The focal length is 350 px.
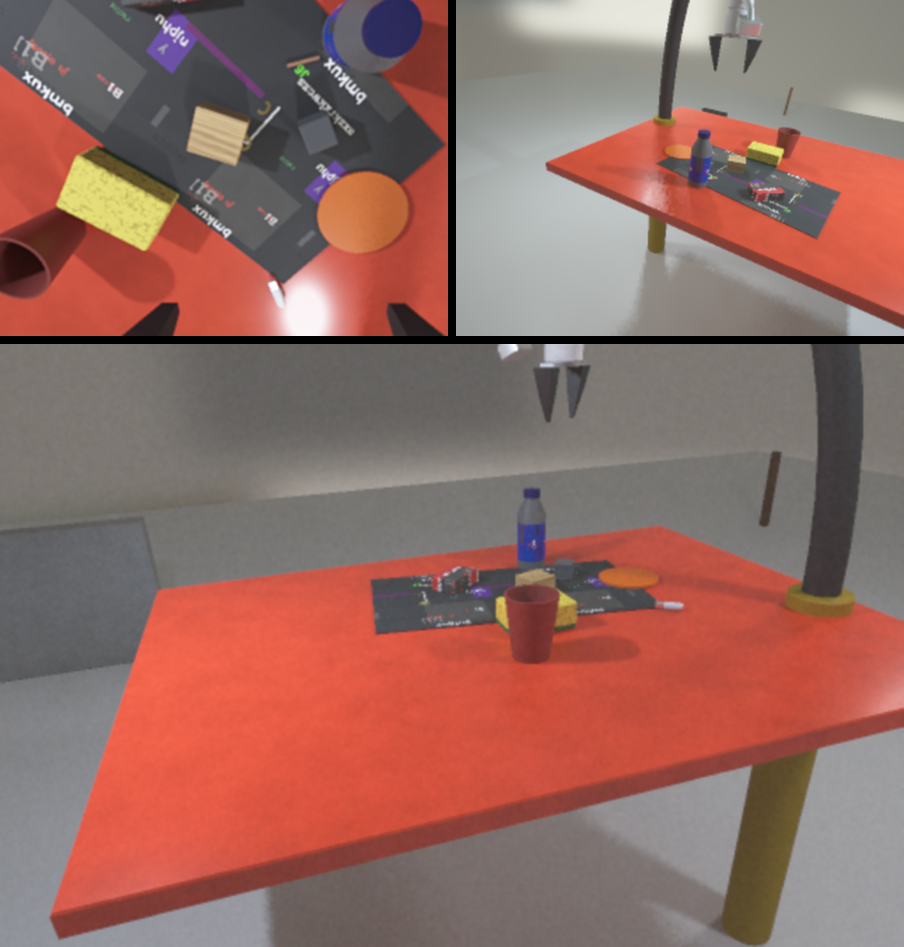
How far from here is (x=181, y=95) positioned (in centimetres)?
36.0

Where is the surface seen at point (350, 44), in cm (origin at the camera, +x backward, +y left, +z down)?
(-21.8, -8.0, -7.7)

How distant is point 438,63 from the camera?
12.23 inches

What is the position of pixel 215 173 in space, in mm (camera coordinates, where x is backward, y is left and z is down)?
(-380, 7, 7)

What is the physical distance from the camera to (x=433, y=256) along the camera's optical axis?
1.217 ft

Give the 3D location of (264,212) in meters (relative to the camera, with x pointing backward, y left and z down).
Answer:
(-0.386, -0.047, 0.051)

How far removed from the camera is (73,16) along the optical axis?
0.355 metres

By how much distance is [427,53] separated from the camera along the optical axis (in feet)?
1.018

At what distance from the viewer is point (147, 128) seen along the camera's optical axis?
1.237ft

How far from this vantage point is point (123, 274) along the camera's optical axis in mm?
447

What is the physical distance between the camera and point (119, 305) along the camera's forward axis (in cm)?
46.5

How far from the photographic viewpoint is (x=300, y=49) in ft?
1.074
